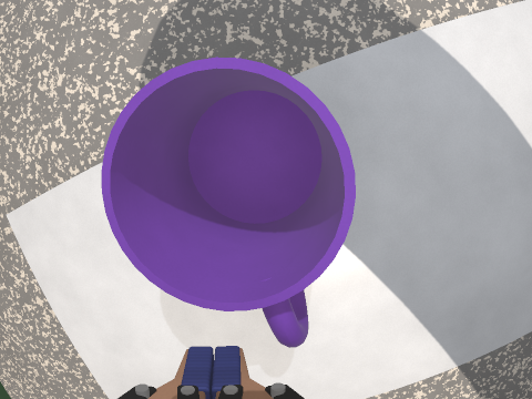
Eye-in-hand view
The lateral move that lines the hand up with the mug located at <231, 188> is 0.6 cm right.
With respect to the fingers, point <371, 222> is located on the right.
Along the tool axis, the mug located at <231, 188> sits beyond the tool tip by 5.5 cm.
